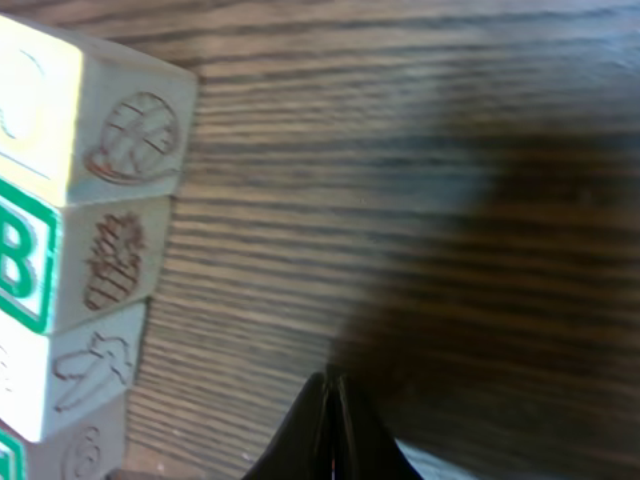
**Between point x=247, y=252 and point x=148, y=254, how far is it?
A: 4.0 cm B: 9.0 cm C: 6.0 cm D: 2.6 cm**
D

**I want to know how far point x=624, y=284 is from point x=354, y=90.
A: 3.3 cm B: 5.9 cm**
B

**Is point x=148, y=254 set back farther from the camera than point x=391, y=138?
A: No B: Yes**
B

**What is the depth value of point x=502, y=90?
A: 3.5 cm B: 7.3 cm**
B

